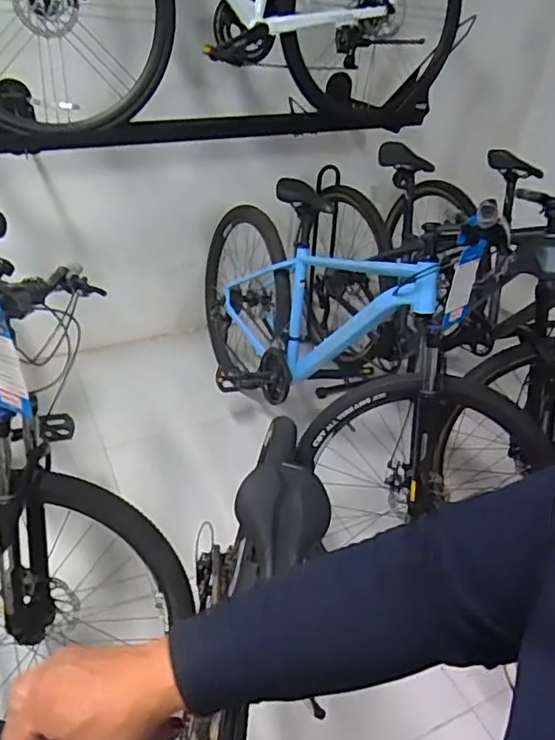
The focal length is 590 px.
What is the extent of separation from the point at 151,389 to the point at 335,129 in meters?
1.112

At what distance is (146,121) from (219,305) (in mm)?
679

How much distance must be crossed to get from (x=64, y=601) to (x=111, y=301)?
51.14 inches

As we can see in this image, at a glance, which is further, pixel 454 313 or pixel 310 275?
pixel 310 275

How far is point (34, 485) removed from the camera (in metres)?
1.116

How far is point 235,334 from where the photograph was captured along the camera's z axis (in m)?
2.476

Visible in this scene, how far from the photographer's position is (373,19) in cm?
176.7

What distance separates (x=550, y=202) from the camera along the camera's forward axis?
1.451 metres

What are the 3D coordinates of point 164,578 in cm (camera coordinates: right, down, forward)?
(-22.2, 41.1, 117.2)

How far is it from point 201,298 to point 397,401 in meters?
1.191

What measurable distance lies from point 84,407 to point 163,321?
53.7cm

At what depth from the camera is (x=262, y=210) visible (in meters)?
2.123

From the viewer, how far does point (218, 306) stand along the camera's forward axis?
2.152 meters

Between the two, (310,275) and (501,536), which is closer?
(501,536)

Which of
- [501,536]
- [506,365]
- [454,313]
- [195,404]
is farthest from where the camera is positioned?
[195,404]

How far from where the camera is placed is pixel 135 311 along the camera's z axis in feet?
7.701

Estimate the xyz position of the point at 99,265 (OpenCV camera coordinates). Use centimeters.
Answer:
(-65.3, -38.5, 217.9)

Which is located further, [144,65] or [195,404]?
[195,404]

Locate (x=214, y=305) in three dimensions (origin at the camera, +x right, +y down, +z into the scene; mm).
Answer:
(-231, -237, 2167)

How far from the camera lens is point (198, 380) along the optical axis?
2.273 m

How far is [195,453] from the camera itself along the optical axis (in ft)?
6.665

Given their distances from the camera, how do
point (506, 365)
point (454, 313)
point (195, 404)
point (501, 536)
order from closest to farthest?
1. point (501, 536)
2. point (454, 313)
3. point (506, 365)
4. point (195, 404)

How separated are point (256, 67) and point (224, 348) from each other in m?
0.927
